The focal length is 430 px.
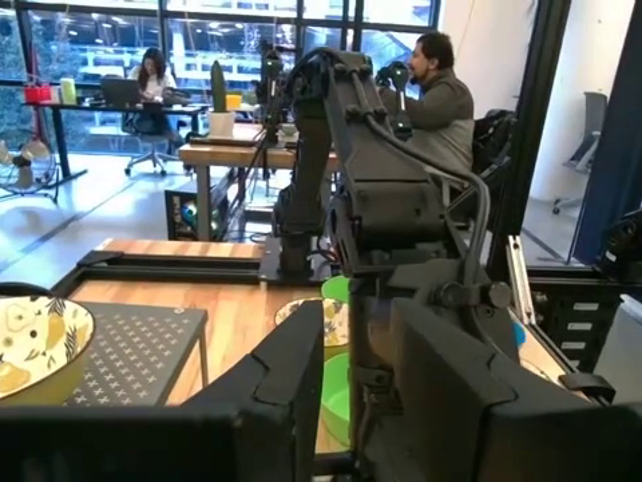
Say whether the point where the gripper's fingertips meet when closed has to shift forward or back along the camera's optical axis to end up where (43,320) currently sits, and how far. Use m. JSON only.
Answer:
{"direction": "forward", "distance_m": 0.202}

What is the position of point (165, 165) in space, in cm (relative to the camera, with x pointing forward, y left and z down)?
(424.1, 152.4, -73.9)

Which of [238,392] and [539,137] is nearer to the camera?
[238,392]

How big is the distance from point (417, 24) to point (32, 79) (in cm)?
352.5

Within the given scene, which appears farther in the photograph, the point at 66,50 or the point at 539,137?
the point at 66,50

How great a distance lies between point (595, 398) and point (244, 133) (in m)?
1.91

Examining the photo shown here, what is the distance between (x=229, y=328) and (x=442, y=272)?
46.1cm

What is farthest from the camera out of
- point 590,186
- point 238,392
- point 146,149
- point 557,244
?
point 146,149

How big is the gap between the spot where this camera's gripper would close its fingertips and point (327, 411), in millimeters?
383

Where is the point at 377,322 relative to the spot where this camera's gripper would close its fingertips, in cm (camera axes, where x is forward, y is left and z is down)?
(11.7, -2.0, 2.2)

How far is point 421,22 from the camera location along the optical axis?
3.99 meters

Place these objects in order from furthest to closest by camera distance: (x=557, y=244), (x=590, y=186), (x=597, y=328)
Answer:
1. (x=557, y=244)
2. (x=590, y=186)
3. (x=597, y=328)

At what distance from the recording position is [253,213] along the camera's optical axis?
2888 mm

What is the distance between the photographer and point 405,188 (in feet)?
1.00

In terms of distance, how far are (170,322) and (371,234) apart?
0.22 metres

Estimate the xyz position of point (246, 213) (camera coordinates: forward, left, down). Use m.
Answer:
(2.890, 0.493, -0.182)

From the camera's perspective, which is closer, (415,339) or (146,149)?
(415,339)

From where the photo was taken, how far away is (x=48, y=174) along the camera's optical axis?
3818mm

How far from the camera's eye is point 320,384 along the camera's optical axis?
94 millimetres

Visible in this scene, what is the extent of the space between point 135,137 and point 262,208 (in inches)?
73.73

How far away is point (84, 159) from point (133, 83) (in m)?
1.00

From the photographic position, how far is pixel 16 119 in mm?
3921

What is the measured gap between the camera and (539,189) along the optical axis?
3738 millimetres

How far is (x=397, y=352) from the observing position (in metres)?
0.10

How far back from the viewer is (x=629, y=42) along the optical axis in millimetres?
2557

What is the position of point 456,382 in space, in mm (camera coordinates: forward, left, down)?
(68, -22, 22)

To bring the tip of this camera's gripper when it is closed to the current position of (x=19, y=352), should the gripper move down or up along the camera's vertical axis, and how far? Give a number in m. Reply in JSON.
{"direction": "down", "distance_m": 0.060}
